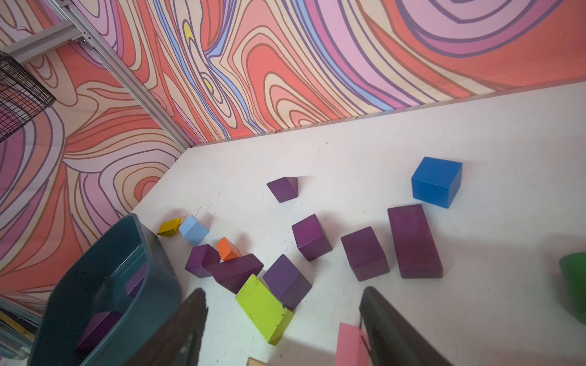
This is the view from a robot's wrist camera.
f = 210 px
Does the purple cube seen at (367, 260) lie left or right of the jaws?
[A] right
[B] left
A
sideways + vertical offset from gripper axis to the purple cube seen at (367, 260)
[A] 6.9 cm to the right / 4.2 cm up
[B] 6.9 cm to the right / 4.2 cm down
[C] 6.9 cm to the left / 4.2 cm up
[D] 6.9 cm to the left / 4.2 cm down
B
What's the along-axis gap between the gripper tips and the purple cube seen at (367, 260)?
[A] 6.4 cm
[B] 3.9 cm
A
